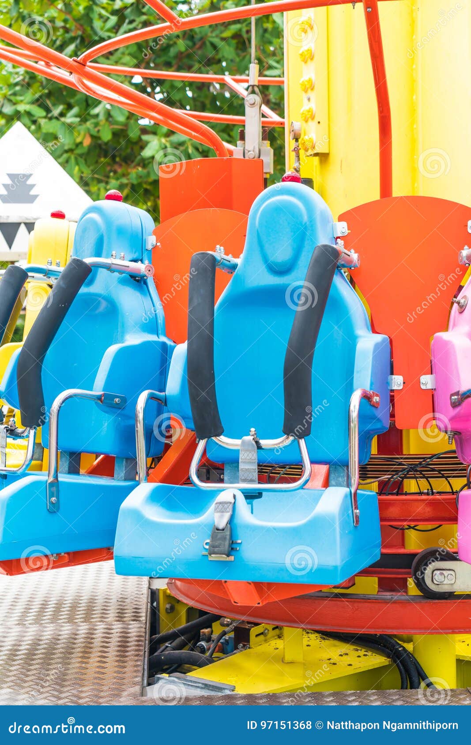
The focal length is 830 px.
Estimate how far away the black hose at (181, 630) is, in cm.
345.1
